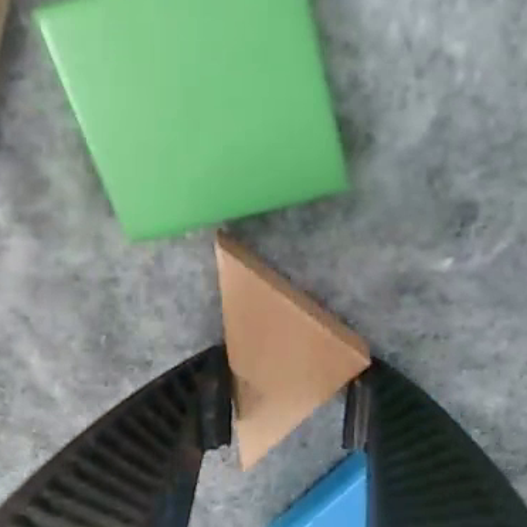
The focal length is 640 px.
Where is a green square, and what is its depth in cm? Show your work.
Pixel: (190, 70)
Edges: (81, 128), (321, 59)
Apparent size = √((321 − 81)² + (128 − 59)²) = 250 px
Physical size ≈ 3.7 cm
Depth = focal length × physical size / apparent size = 640 × 3.7 / 250 = 9.5 cm
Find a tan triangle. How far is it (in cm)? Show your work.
Pixel: (293, 356)
Edges: (228, 351), (357, 335)
Apparent size = √((357 − 228)² + (351 − 335)²) = 130 px
Physical size ≈ 2.3 cm
Depth = focal length × physical size / apparent size = 640 × 2.3 / 130 = 11.3 cm
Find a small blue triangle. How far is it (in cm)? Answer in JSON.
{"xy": [322, 526], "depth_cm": 13.0}
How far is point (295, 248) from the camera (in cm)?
10.8
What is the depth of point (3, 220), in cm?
10.8
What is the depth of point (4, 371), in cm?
12.1
